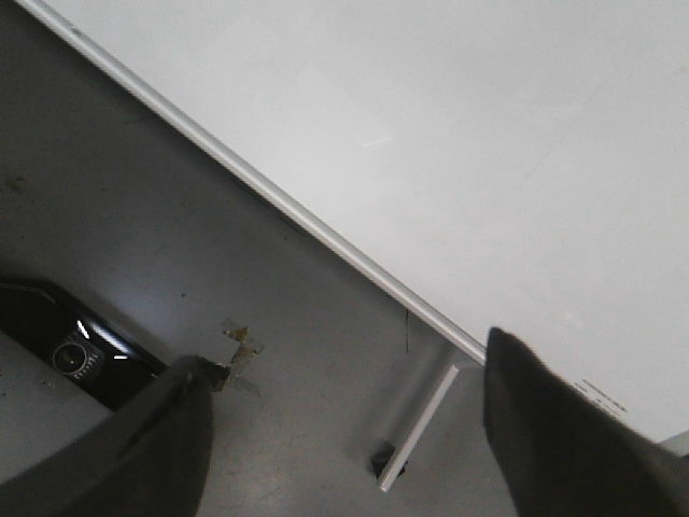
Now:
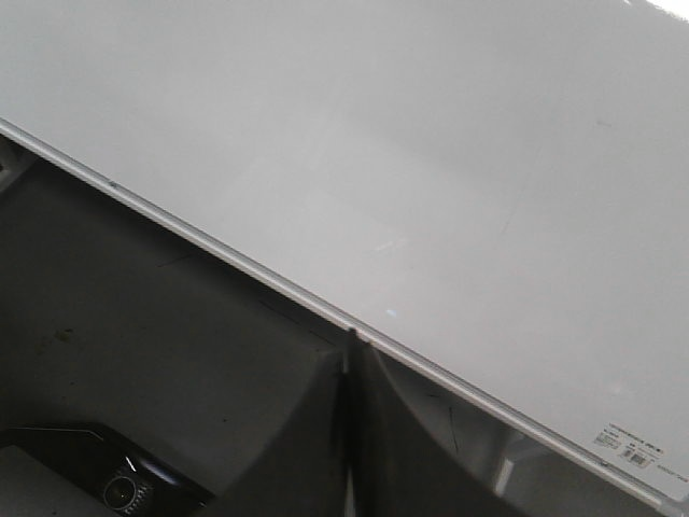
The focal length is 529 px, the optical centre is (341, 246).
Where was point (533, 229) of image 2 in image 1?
[560, 176]
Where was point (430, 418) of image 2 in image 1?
[386, 318]
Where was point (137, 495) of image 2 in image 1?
[87, 362]
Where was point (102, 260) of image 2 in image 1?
[59, 109]
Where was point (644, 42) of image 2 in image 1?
out of view
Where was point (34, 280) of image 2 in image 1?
out of view
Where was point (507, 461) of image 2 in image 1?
[453, 367]
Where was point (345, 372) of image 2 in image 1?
on the gripper
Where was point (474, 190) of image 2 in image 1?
[504, 120]
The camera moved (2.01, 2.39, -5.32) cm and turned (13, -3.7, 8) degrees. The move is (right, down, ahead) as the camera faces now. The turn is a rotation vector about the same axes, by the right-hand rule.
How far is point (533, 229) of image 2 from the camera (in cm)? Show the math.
In image 1: (560, 176)
Lens distortion: small
Without the rotation = (560, 176) rotated by (-13, 3.7, -8) degrees = (595, 263)
Parallax in x = 595 - 533 = 62 px
Pixels from centre = 595 - 341 = 254 px
Depth = (focal length * move right - pixels from centre * move ahead) / parallax = (529 * 2.01 - 254 * (-5.32)) / 62 = (1063.29 - (-1351.28)) / 62 = 2414.57 / 62 = 38.9 cm
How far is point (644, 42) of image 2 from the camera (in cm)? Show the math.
In image 1: out of view, so can't triangulate
Depth ≈ 32.1 cm
